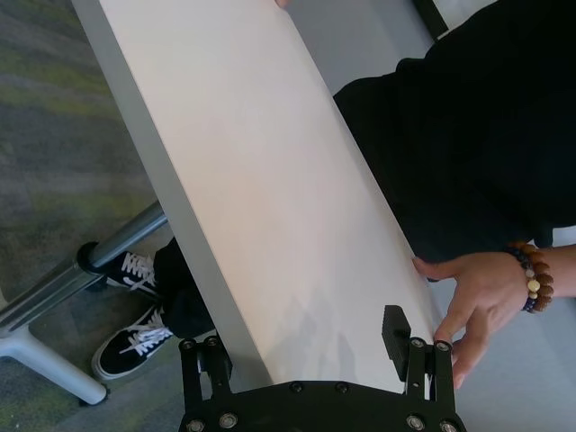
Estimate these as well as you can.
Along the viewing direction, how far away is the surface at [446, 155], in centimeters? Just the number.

50.1

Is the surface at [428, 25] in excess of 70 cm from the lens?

Yes

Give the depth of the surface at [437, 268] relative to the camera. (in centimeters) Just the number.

42.8

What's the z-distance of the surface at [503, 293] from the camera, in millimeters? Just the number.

375

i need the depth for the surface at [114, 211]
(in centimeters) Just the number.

107.0

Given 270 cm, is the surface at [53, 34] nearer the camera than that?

Yes

